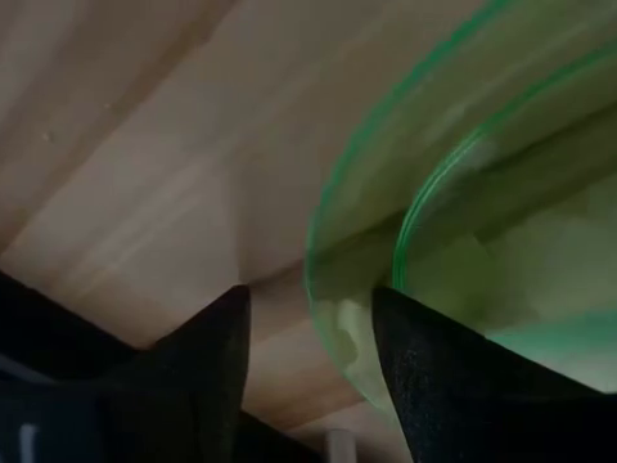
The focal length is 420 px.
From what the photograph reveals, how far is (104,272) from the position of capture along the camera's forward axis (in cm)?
10.2

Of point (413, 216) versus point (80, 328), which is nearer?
point (413, 216)

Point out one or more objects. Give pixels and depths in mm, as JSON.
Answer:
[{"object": "lime green plate", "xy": [485, 245], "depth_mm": 97}]

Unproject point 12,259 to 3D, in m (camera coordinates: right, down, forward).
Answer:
(-0.075, 0.007, 0.100)

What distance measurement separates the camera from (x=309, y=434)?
0.496 feet

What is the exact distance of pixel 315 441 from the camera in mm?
155

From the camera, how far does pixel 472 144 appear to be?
82 mm

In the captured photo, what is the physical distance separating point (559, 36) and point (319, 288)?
69 millimetres

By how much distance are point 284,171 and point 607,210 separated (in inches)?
2.67

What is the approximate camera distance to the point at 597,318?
11.2 cm

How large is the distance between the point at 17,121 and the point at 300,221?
6.0 cm

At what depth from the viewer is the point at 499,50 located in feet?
0.23

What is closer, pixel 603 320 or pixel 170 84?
pixel 170 84

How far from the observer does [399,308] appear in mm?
92

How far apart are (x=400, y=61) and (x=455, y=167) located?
0.03 meters

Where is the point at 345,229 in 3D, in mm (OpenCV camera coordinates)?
(8, 0, 94)

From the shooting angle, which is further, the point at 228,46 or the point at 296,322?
the point at 296,322

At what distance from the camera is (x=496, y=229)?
0.10 metres
